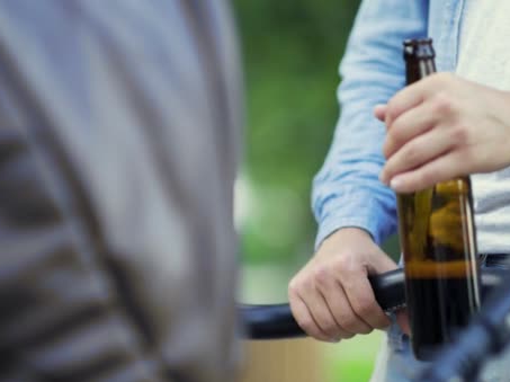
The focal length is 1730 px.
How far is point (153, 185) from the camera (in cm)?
97.7
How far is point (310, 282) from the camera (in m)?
1.654
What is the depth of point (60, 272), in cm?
95.0
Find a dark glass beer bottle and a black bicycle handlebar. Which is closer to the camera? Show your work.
Dark glass beer bottle: pixel (436, 243), depth ≈ 146.6 cm
Black bicycle handlebar: pixel (500, 282), depth ≈ 122.9 cm
Comparison: 122.9 < 146.6
Closer: black bicycle handlebar
